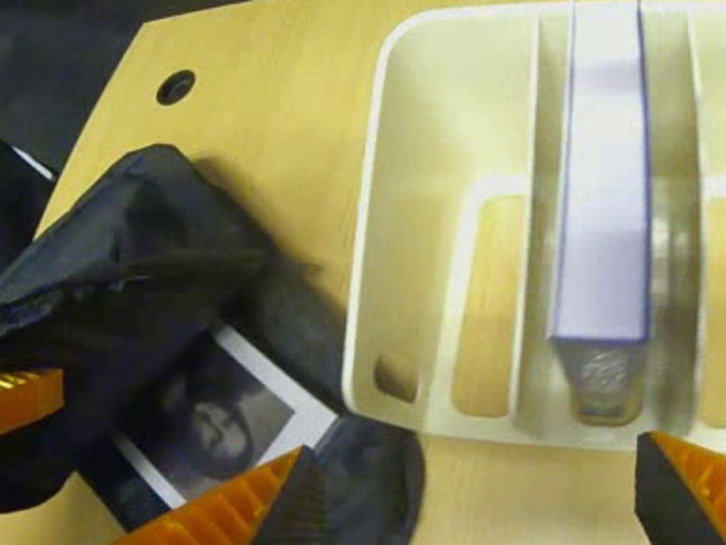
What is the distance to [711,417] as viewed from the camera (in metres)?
0.313

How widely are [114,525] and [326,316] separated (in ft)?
0.980

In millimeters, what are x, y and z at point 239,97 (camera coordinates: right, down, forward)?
(-131, -199, 591)

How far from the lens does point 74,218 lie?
482 millimetres

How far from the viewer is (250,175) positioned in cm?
54.3

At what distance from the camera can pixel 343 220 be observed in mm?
483

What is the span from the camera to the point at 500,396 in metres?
0.373

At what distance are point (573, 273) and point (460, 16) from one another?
18.6cm

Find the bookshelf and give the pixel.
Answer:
(692,207)

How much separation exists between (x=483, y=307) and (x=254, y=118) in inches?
12.58

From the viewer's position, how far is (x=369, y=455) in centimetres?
37.0

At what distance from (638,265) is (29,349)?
260 millimetres

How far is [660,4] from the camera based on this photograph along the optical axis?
0.240 metres

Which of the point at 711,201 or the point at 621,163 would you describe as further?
the point at 711,201

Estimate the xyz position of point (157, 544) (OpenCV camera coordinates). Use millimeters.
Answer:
(-42, 62, 105)

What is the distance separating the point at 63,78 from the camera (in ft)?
2.800

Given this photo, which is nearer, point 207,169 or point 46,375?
point 46,375

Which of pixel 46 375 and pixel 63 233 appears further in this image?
pixel 63 233
